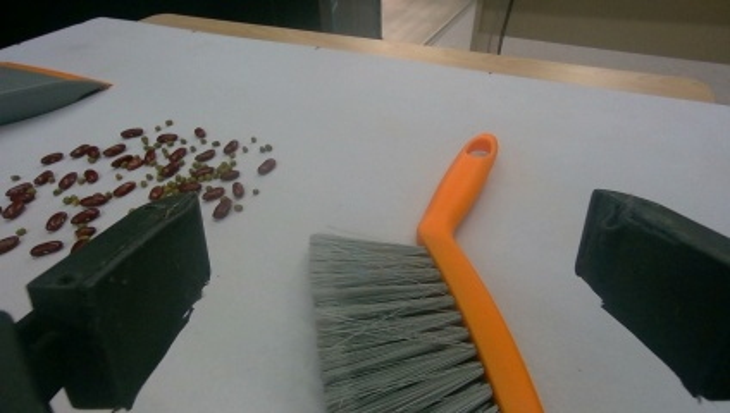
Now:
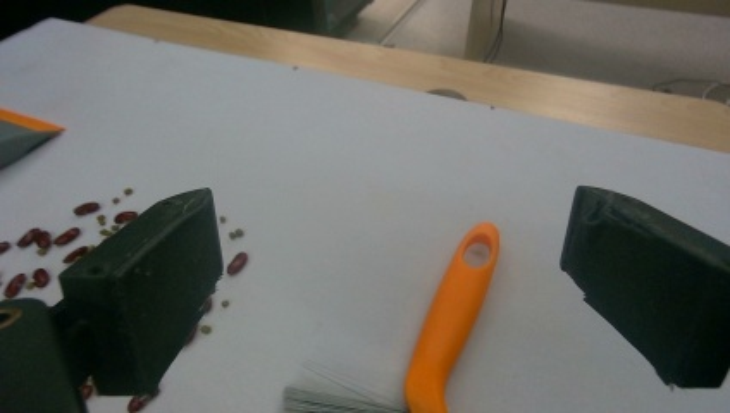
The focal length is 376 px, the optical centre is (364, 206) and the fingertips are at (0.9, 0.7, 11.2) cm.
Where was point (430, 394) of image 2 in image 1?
[442, 232]
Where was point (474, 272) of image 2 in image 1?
[478, 160]
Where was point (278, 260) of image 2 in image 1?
[302, 165]
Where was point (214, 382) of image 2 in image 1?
[245, 243]
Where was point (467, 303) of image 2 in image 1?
[472, 178]
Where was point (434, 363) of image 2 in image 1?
[445, 215]
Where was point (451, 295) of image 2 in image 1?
[458, 172]
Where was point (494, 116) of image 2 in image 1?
[493, 78]
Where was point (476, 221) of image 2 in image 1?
[477, 133]
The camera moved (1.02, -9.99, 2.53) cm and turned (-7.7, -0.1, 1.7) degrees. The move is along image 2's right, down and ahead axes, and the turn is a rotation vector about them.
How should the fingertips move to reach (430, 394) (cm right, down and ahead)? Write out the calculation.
Same point in image 1: (442, 232)
Lens distortion: small
Without the rotation = (442, 232) rotated by (7.7, 0.1, -1.7) degrees = (443, 179)
Shift in y = 179 - 394 = -215 px
Pixels from centre = 179 - 206 = -27 px
Depth = (focal length · move down - pixels from centre · move ahead) / shift = (376 · (-9.99) - (-27) · 2.53) / (-215) = (-3756.24 - (-68.31)) / (-215) = -3687.93 / (-215) = 17.2 cm
Right of the camera = (x - centre x) · depth / focal length = (430 - 364) · 17.2 / 376 = 3.0 cm
Down from the camera = (y - centre y) · depth / focal length = (394 - 206) · 17.2 / 376 = 8.6 cm
From the fingertips = (right, down, depth) - fingertips = (3.0, 8.6, 17.2) - (0.9, 0.7, 11.2) = (2.1, 7.9, 6.0) cm
Between the fingers? no
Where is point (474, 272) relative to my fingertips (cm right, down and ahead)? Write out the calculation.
Same point in image 1: (478, 160)
Lens distortion: small
Without the rotation = (478, 160) rotated by (7.7, 0.1, -1.7) degrees = (480, 104)
Shift in y = 104 - 272 = -168 px
Pixels from centre = 104 - 206 = -102 px
Depth = (focal length · move down - pixels from centre · move ahead) / shift = (376 · (-9.99) - (-102) · 2.53) / (-168) = (-3756.24 - (-258.06)) / (-168) = -3498.18 / (-168) = 20.8 cm
Right of the camera = (x - centre x) · depth / focal length = (474 - 364) · 20.8 / 376 = 6.1 cm
Down from the camera = (y - centre y) · depth / focal length = (272 - 206) · 20.8 / 376 = 3.7 cm
From the fingertips = (right, down, depth) - fingertips = (6.1, 3.7, 20.8) - (0.9, 0.7, 11.2) = (5.2, 3.0, 9.6) cm
Between the fingers? no
